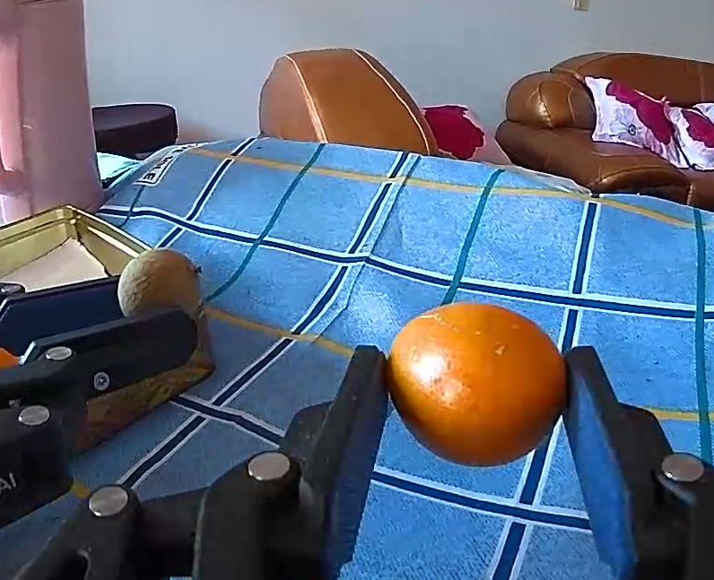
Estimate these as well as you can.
Between the orange seen at [475, 382] and the point at [618, 60], the nearer to the camera turns out to be the orange seen at [475, 382].
In this image, the depth of the point at [185, 102] is roughly 2.38 m.
Of the point at [299, 4] and the point at [448, 274], the more remote from the camera is the point at [299, 4].
Ranking the point at [225, 356] and the point at [661, 79] by depth, the farther comes out as the point at [661, 79].
Relative to the camera, the point at [694, 194] sits at a depth of 1.92 m.
